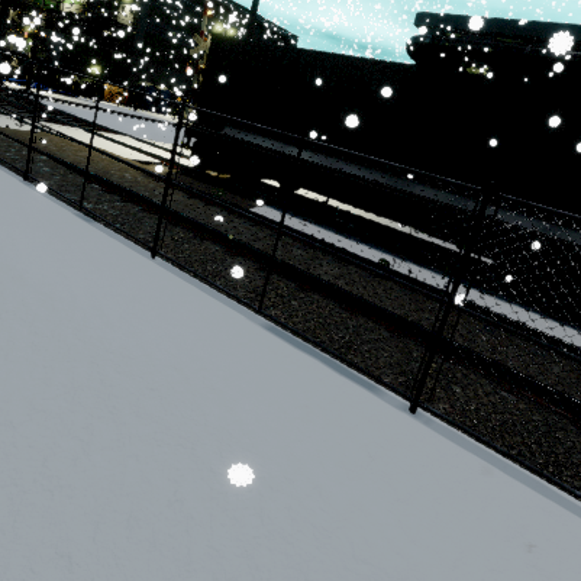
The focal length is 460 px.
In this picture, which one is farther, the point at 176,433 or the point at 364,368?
the point at 364,368

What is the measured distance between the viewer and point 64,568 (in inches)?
107

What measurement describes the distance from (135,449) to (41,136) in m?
12.8

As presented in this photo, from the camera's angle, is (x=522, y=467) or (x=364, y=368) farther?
(x=364, y=368)

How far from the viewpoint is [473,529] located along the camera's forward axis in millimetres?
3260

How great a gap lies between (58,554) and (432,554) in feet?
6.97

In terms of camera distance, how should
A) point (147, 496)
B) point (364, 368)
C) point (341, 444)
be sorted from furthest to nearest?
point (364, 368) > point (341, 444) > point (147, 496)

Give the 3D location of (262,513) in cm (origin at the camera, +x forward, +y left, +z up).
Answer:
(298, 15, -131)

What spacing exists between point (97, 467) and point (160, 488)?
0.45 metres

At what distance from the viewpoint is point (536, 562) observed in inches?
123

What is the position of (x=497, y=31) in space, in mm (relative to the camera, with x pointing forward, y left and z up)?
(22825, -11210, 13985)

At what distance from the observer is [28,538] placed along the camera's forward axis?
284cm

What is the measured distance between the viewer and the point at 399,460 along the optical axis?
3.77m

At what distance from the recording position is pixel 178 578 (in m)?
2.69

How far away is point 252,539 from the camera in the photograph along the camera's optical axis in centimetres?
284

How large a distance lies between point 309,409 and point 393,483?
92cm

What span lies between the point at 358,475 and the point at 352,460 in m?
0.16

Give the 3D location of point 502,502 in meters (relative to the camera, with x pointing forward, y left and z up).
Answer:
(3.58, -1.59, -1.55)

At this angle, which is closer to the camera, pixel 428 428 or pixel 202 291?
pixel 428 428

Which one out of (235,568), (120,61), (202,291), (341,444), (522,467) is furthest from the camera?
(120,61)

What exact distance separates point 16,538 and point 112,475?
536 mm

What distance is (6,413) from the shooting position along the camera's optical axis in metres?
3.53

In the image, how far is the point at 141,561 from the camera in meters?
2.76
